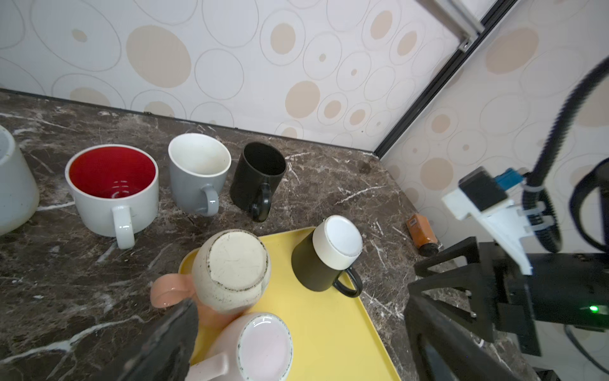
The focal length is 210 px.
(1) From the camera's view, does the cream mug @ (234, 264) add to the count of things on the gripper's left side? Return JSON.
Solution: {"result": "yes"}
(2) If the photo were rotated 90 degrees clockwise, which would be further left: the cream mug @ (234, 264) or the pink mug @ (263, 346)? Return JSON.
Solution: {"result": "the pink mug"}
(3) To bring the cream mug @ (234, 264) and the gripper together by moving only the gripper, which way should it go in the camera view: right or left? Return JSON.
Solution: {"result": "left"}
